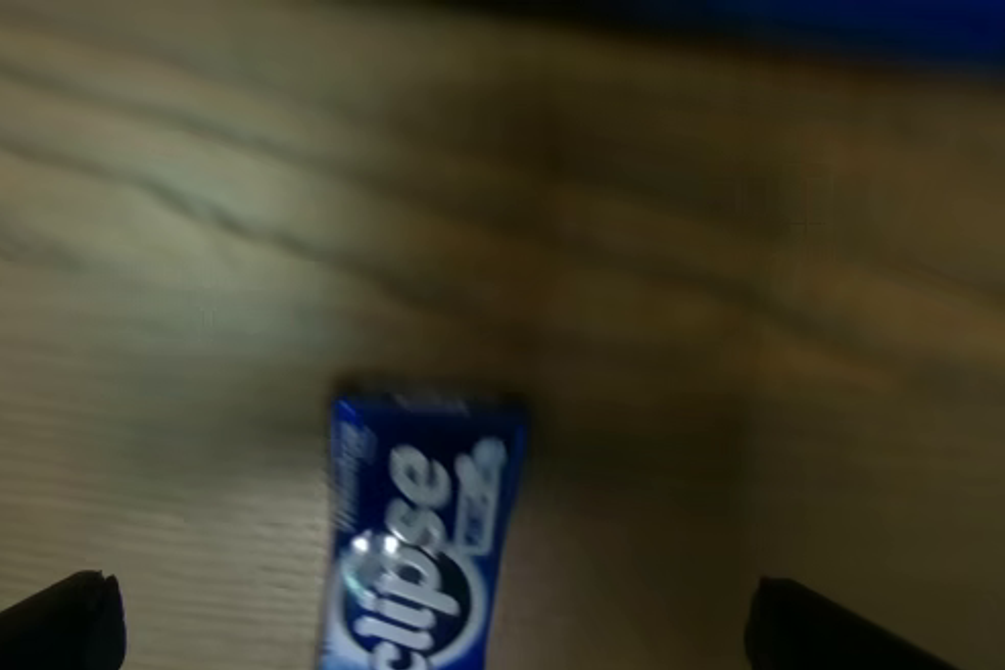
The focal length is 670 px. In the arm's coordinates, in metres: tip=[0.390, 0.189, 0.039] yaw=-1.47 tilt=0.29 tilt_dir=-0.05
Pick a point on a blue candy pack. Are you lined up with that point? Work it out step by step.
Blue candy pack: pixel (413, 562)
Where the gripper would land: (439, 511)
Offset right in the image ~ -0.005 m
Offset up in the image ~ -0.011 m
Image right, in the arm's axes = (cos(yaw), sin(yaw)) = (cos(-1.47), sin(-1.47)) = (0.101, -0.995)
Image up, in the arm's axes = (-sin(yaw), cos(yaw)) = (0.995, 0.101)
Move = offset right * image right + offset up * image up = -0.005 * (0.101, -0.995) + (-0.011) * (0.995, 0.101) = (-0.011, 0.004) m
New position = tip + move = (0.390, 0.189) + (-0.011, 0.004) = (0.379, 0.193) m
Length of the move = sqrt((-0.011)**2 + 0.004**2) = 0.012 m
Lined up (within 0.02 m)? 0.012 < 0.02, so yes
